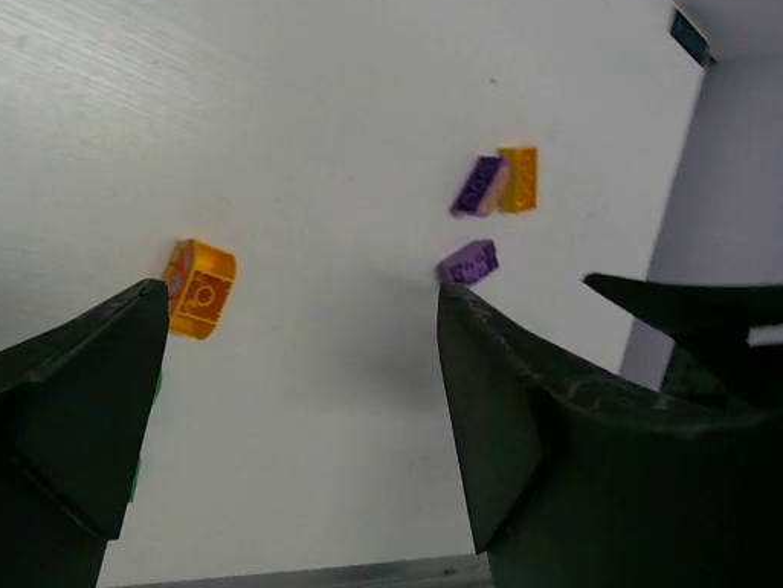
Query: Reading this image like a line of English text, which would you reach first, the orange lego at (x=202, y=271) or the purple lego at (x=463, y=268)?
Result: The orange lego.
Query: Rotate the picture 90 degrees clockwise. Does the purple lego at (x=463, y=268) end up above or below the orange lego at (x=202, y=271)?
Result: Below.
